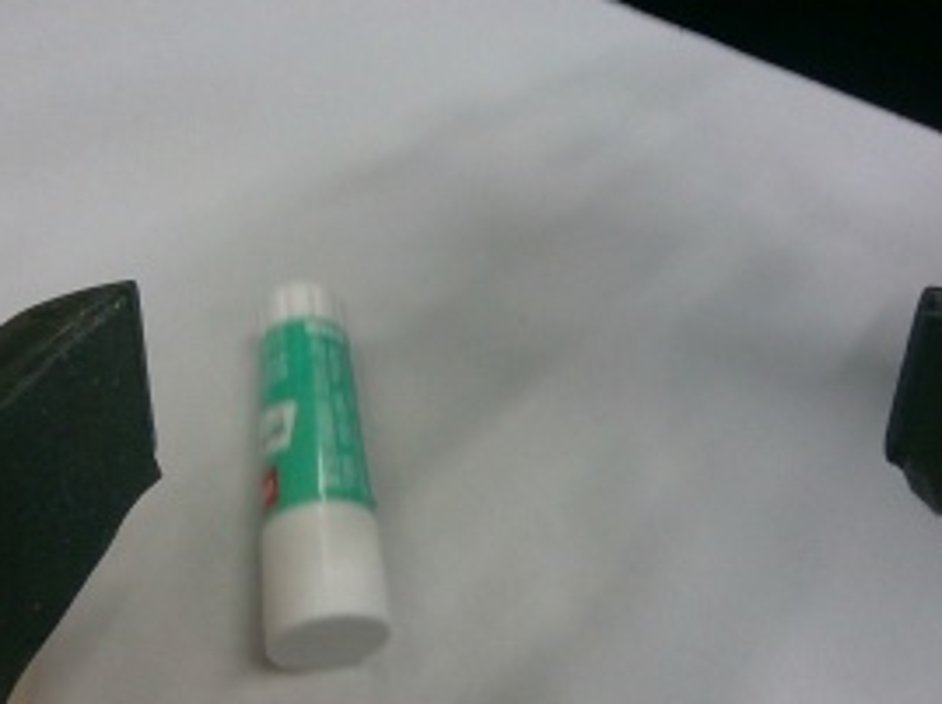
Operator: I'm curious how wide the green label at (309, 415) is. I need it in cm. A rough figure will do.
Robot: Probably around 2 cm.
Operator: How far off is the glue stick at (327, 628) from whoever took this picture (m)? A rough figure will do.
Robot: About 0.15 m.
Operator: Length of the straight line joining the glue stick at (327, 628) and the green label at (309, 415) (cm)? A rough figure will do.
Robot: Estimated: 5 cm.
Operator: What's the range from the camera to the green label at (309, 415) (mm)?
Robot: That's 181 mm.
